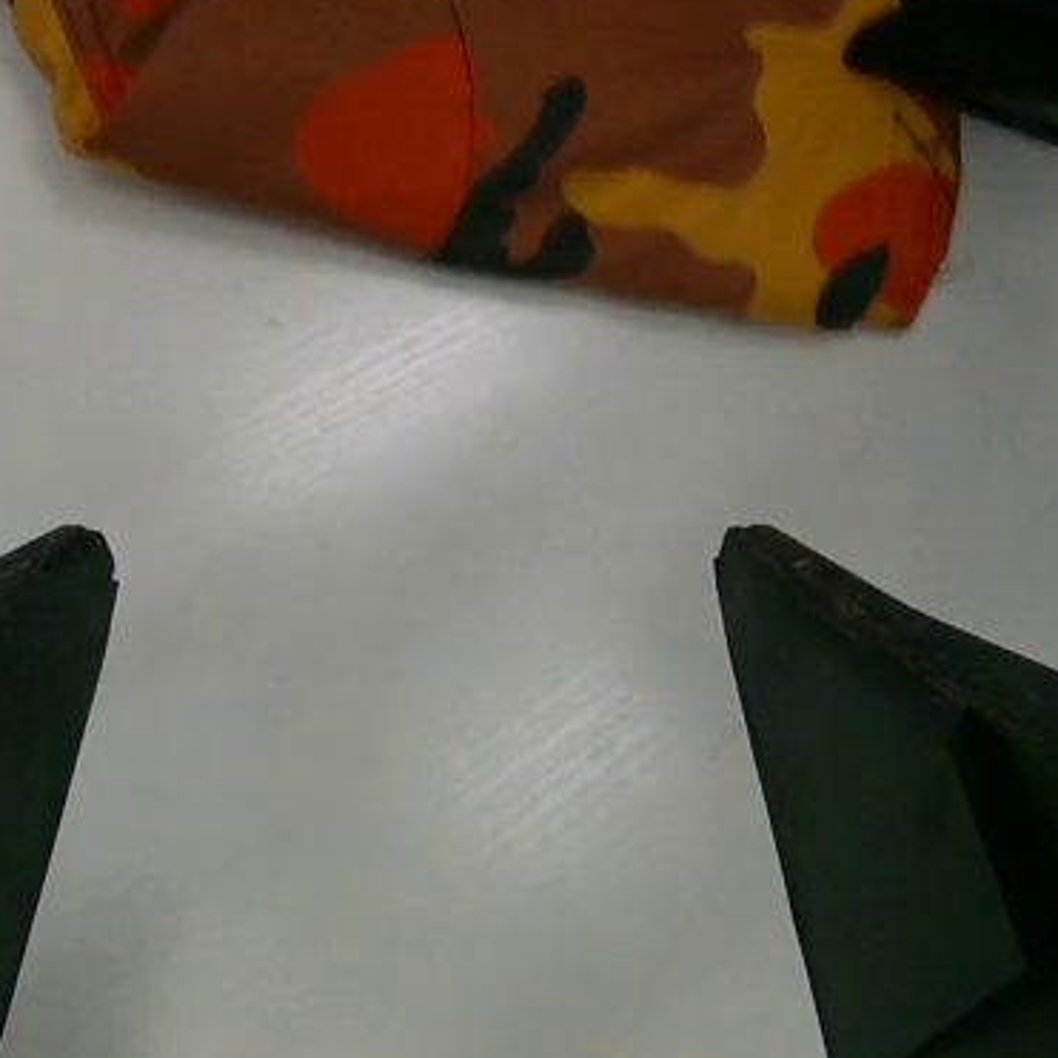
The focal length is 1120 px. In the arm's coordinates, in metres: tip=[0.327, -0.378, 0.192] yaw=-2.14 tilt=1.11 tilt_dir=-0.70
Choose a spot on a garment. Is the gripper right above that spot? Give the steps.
Garment: at (503, 1)
Going straight down, the gripper lands at: (281, 612)
Error right in the image ~ 0.055 m
Error up in the image ~ 0.175 m
Image right, in the arm's axes = (cos(yaw), sin(yaw)) = (cos(-2.14), sin(-2.14)) = (-0.539, -0.842)
Image up, in the arm's axes = (-sin(yaw), cos(yaw)) = (0.842, -0.539)
Move = error right * image right + error up * image up = 0.055 * (-0.539, -0.842) + 0.175 * (0.842, -0.539) = (0.118, -0.141) m
Target = tip + move = (0.327, -0.378) + (0.118, -0.141) = (0.445, -0.519) m
Distance to move = sqrt(0.118**2 + (-0.141)**2) = 0.184 m
Lined up (within 0.02 m)? 0.184 >= 0.02, so no
